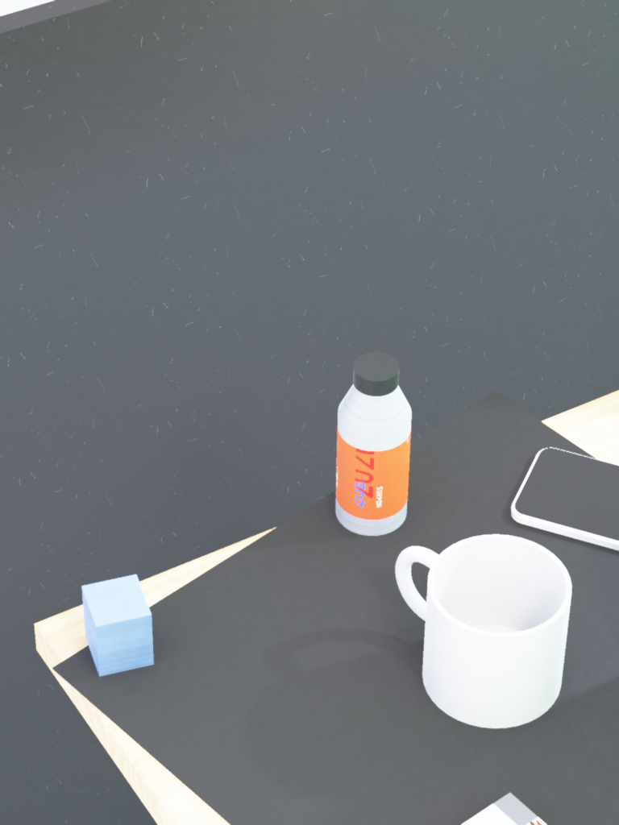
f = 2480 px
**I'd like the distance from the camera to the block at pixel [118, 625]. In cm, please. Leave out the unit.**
156

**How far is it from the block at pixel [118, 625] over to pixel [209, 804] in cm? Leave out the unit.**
13

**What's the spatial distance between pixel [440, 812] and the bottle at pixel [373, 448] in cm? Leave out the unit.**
26

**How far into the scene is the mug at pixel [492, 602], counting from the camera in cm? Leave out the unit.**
160

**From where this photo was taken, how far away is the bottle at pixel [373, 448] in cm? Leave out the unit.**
163

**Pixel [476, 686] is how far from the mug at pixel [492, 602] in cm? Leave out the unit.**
9

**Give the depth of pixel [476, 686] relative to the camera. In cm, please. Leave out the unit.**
153

